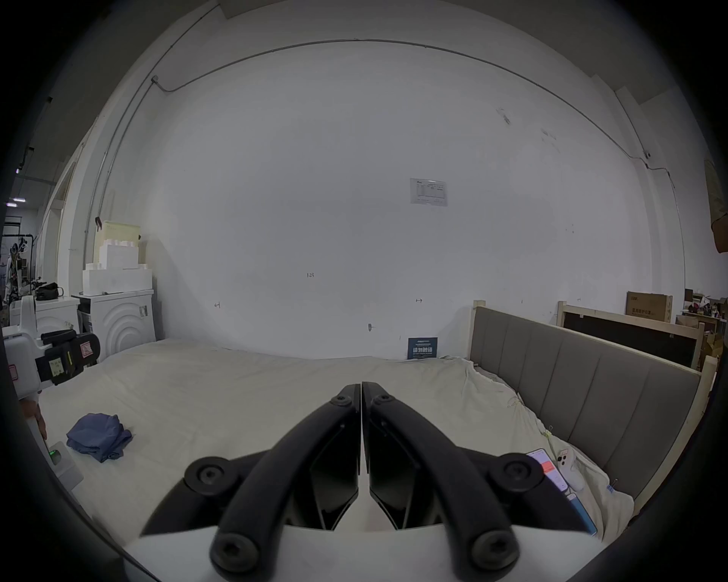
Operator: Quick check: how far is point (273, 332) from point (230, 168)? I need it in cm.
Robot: approx 115.3 centimeters
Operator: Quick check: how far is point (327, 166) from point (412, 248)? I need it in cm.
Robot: approx 70.8 centimeters
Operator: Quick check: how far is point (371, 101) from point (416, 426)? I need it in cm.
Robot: approx 170.1 centimeters
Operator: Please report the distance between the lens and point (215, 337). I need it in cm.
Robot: It's about 119.6 centimeters away.
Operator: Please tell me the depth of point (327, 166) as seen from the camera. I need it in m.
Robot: Roughly 1.139 meters.
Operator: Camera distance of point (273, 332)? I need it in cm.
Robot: Approximately 119.4 centimeters.
